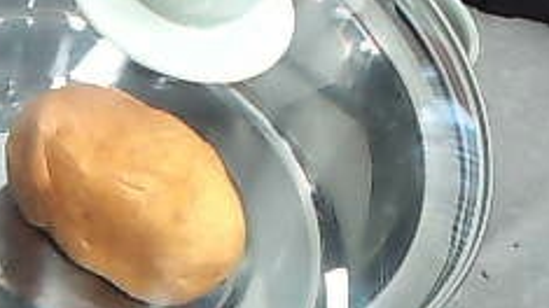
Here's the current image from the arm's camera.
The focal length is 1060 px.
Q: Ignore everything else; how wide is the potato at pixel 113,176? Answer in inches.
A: About 2.4 in.
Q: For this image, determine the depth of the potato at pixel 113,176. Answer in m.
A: About 0.355 m.
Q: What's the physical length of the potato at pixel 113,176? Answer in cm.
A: About 9.1 cm.
